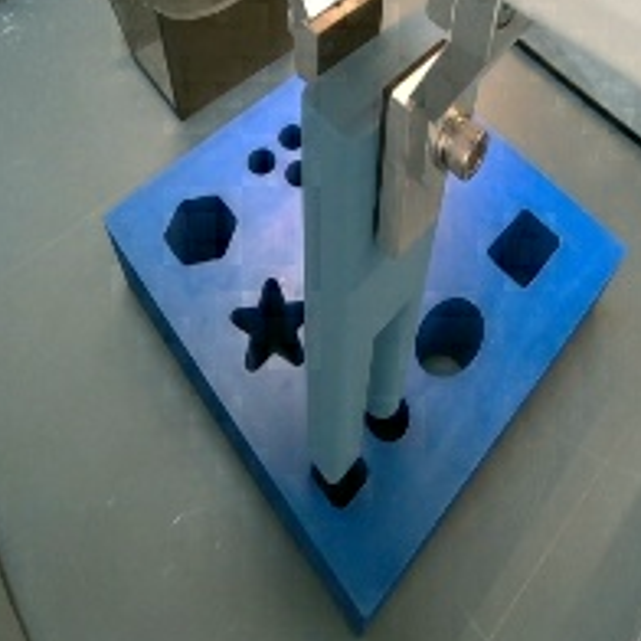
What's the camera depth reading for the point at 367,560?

232 millimeters.

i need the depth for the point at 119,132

416 millimeters.

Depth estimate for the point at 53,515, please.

291 millimeters.

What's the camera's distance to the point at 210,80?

420 millimeters.

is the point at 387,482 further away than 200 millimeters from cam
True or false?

True.

